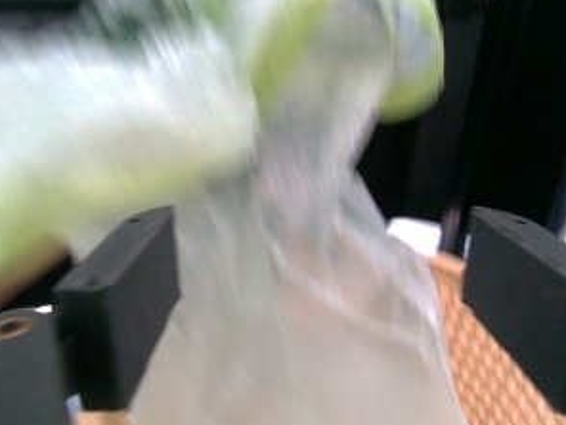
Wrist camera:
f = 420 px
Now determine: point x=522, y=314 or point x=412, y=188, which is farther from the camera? point x=412, y=188
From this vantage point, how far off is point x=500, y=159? 1.50 meters
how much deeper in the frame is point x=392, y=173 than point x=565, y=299 1.52 meters
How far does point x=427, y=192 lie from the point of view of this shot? 1.67 meters
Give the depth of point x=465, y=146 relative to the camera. 1.55 meters
